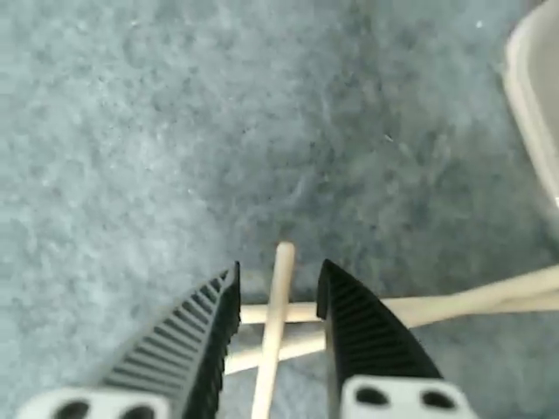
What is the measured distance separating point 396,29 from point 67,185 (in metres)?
0.123

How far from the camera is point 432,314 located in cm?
13.4

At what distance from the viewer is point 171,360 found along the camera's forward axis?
8.6 cm

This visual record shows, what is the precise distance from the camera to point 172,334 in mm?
93

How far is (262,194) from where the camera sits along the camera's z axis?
5.45 inches

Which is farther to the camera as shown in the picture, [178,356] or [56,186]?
[56,186]

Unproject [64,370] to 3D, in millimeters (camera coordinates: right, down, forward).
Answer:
(-83, 65, 159)

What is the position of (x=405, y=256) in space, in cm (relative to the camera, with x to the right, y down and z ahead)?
(4.7, 1.8, 14.0)

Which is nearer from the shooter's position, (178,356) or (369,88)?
(178,356)

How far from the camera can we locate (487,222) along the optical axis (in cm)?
13.6

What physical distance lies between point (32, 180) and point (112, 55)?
53mm

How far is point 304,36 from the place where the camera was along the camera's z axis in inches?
4.99

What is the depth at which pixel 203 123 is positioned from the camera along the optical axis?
134 millimetres

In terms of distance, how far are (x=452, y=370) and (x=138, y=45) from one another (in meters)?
0.155

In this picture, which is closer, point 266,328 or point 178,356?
point 178,356

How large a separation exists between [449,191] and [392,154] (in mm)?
23

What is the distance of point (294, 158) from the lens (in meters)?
0.135

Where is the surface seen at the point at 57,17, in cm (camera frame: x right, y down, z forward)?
(-7.0, -6.2, 12.9)

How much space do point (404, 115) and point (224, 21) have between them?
0.065m

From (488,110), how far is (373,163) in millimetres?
40

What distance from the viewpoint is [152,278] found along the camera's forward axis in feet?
0.483
